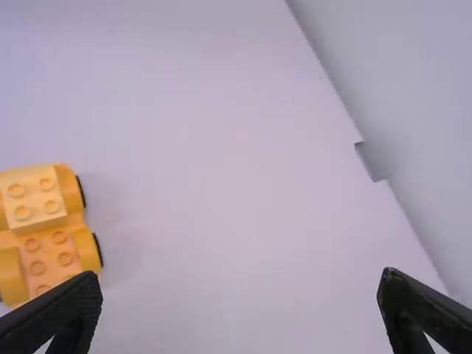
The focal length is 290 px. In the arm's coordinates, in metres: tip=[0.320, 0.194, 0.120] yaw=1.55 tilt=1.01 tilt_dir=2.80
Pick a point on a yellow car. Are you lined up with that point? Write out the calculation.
Yellow car: at (48, 245)
Spot straight below the gripper: (148, 311)
Offset right in the picture ≈ -0.076 m
Offset up in the picture ≈ 0.038 m
Picture right, in the arm's axes = (cos(yaw), sin(yaw)) = (cos(1.55), sin(1.55)) = (0.021, 1.000)
Picture up, in the arm's axes = (-sin(yaw), cos(yaw)) = (-1.000, 0.021)
Move = offset right × picture right + offset up × picture up = -0.076 × (0.021, 1.000) + 0.038 × (-1.000, 0.021) = (-0.040, -0.075) m
New position = tip + move = (0.320, 0.194) + (-0.040, -0.075) = (0.280, 0.119) m
Distance to move = √((-0.040)² + (-0.075)²) = 0.085 m
Lined up (within 0.02 m)? 0.085 ≥ 0.02, so no
